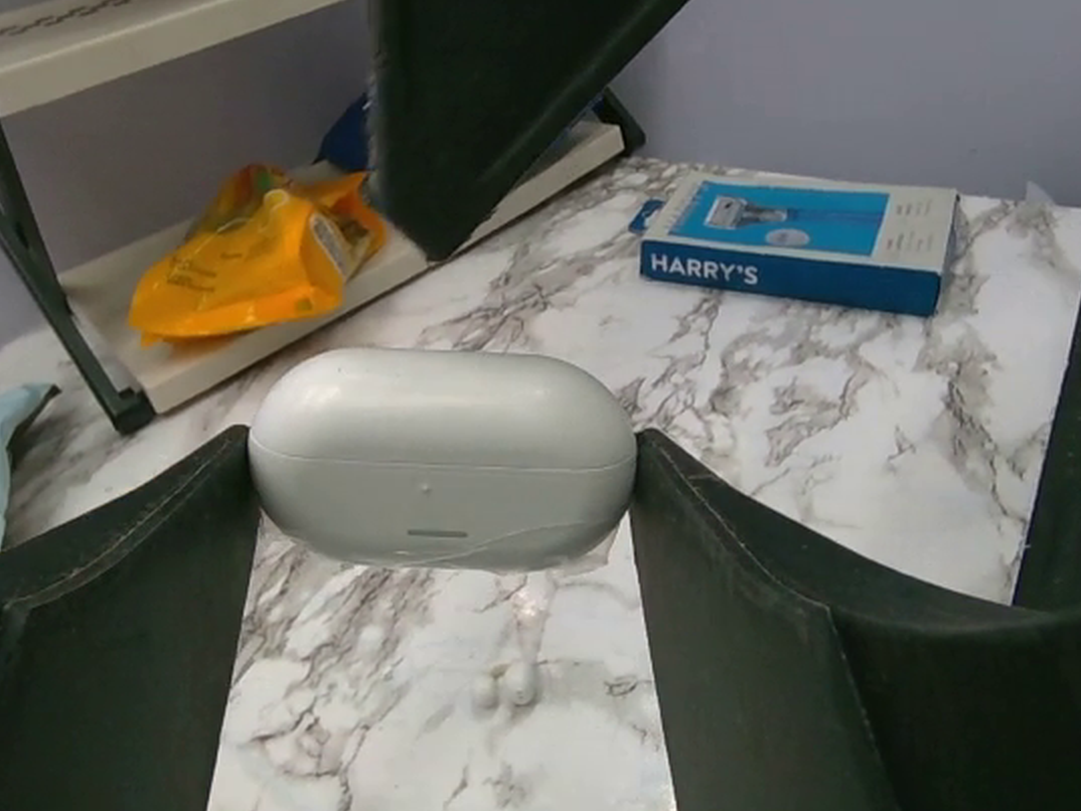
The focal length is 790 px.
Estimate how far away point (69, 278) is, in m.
0.667
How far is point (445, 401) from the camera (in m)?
0.127
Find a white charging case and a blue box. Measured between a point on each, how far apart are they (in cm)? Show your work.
White charging case: at (401, 457), depth ≈ 12.6 cm
Blue box: at (866, 246), depth ≈ 50.4 cm
Gap in the image plane ≈ 27.4 cm
Depth gap = 50.4 - 12.6 = 37.8 cm
Straight-line distance = sqrt(gap in the image plane^2 + depth gap^2) = sqrt(27.4^2 + 37.8^2) = 46.7 cm
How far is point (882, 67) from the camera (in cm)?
62.5
